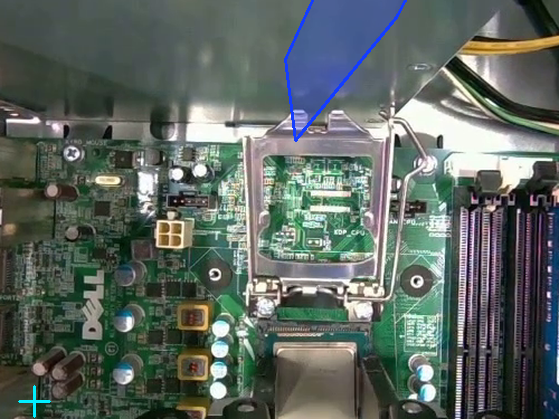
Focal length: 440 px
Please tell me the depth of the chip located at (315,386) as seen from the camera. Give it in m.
0.157 m
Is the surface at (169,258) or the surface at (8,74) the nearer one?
the surface at (8,74)
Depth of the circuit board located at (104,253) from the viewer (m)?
0.169 m
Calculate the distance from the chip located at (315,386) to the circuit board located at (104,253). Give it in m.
0.093 m
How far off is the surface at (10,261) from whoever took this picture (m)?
0.171 m
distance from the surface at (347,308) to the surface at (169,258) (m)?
0.069 m
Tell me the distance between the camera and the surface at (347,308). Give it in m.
0.163 m
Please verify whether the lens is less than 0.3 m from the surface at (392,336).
yes
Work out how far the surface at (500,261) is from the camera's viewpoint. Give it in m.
0.158 m
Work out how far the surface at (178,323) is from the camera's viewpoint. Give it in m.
0.162 m
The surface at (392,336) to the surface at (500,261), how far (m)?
0.048 m
